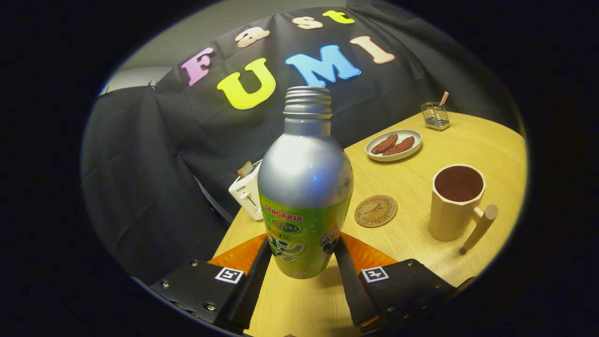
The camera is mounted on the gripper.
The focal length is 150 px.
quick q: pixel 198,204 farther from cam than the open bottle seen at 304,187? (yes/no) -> Yes.
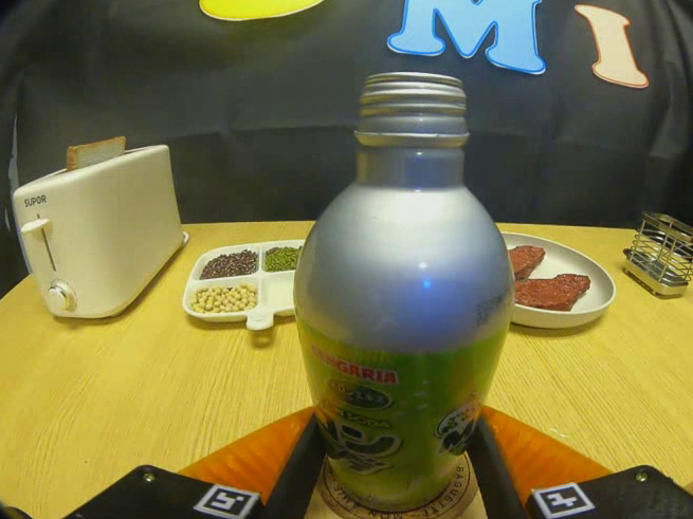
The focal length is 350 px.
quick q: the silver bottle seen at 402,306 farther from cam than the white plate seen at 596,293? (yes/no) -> No.
